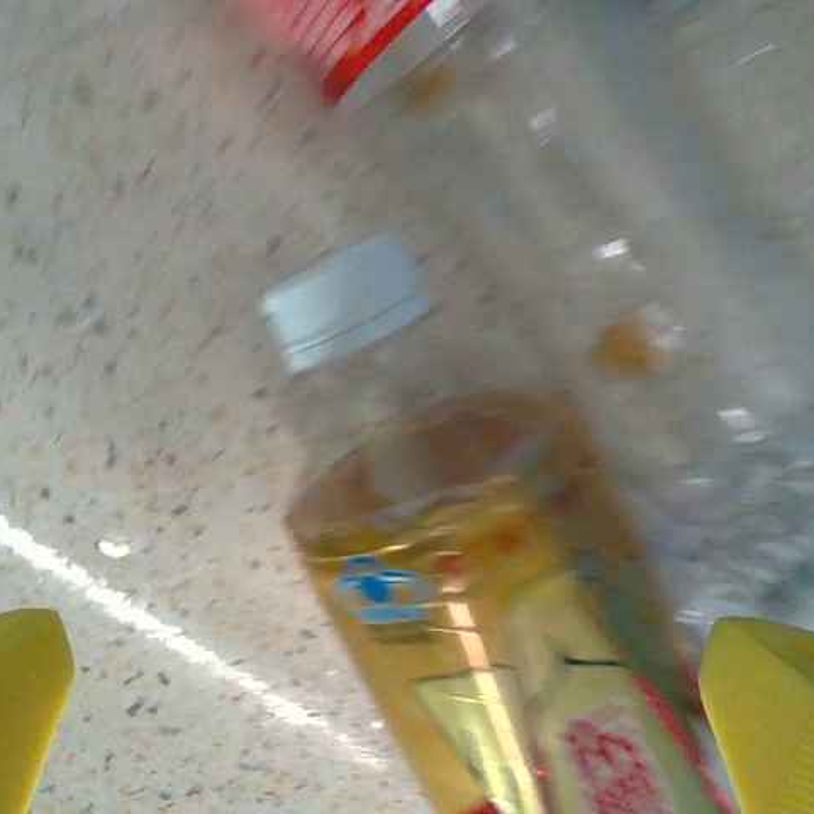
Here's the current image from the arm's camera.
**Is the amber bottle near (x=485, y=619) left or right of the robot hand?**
right

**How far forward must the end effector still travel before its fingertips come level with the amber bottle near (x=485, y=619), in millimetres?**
15

